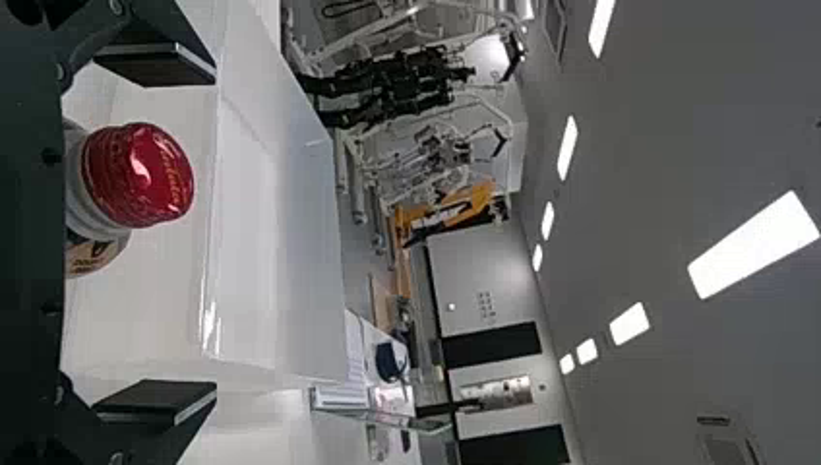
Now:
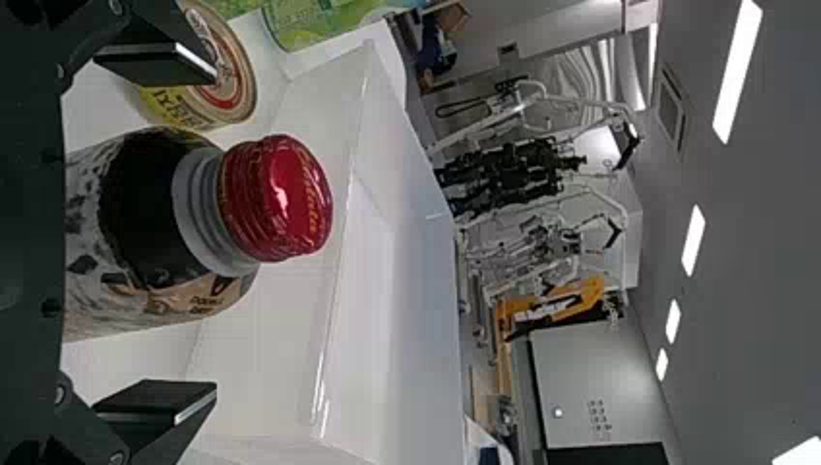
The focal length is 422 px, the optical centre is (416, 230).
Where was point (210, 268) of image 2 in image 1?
[87, 237]
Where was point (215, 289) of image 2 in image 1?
[95, 252]
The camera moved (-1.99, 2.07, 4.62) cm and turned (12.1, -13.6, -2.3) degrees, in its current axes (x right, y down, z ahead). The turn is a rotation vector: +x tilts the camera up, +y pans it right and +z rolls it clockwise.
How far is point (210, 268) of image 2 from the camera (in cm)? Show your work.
Match in image 1: (87, 237)
Lens distortion: small
With the camera's turn undone = (87, 237) rotated by (-12.1, 13.6, 2.3) degrees = (219, 311)
Parallax in y = 311 - 268 = 43 px
Pixels from centre = 311 - 230 = 81 px
Depth = (focal length · move down - pixels from centre · move ahead) / parallax = (422 · 2.07 - 81 · 4.62) / 43 = (873.54 - 374.22) / 43 = 499.32 / 43 = 11.6 cm
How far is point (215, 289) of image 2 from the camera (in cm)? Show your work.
Match in image 1: (95, 252)
Lens distortion: small
With the camera's turn undone = (95, 252) rotated by (-12.1, 13.6, 2.3) degrees = (223, 325)
Parallax in y = 325 - 289 = 36 px
Pixels from centre = 325 - 230 = 95 px
Depth = (focal length · move down - pixels from centre · move ahead) / parallax = (422 · 2.07 - 95 · 4.62) / 36 = (873.54 - 438.9) / 36 = 434.64 / 36 = 12.1 cm
